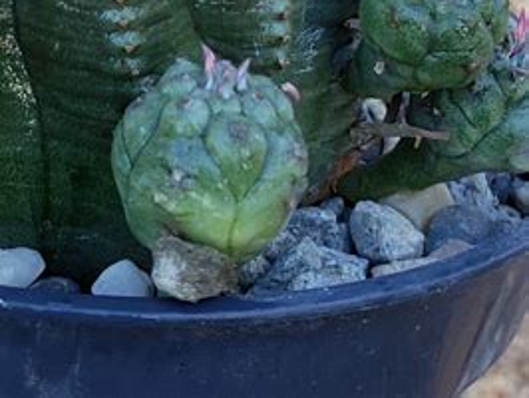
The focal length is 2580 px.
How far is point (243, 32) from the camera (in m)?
0.343
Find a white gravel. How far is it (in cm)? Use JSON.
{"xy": [4, 265], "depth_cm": 34.8}
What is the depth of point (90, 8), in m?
0.336
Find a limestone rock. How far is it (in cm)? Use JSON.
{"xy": [191, 271], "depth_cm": 31.9}
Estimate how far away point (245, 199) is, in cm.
31.1
